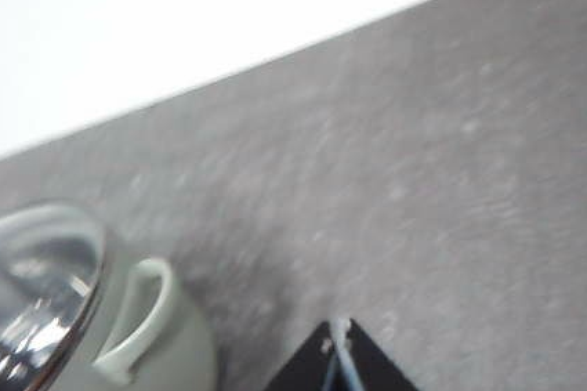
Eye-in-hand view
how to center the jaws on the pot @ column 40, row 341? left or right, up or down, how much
left: 8.0in and down: 6.4in
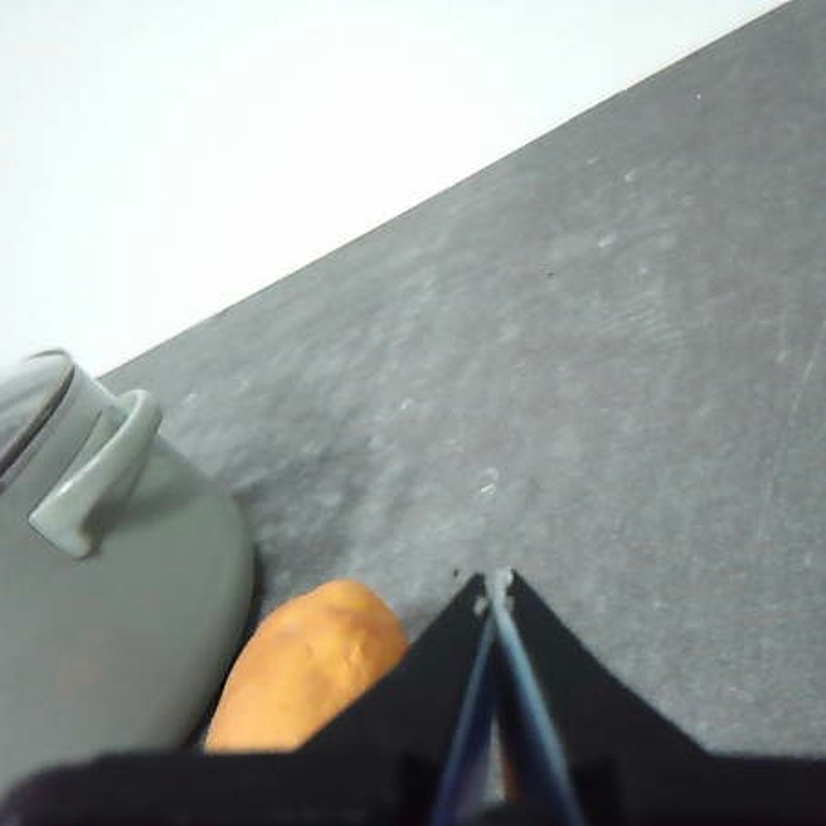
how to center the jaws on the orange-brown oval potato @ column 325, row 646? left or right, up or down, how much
left: 2.0in and down: 3.1in
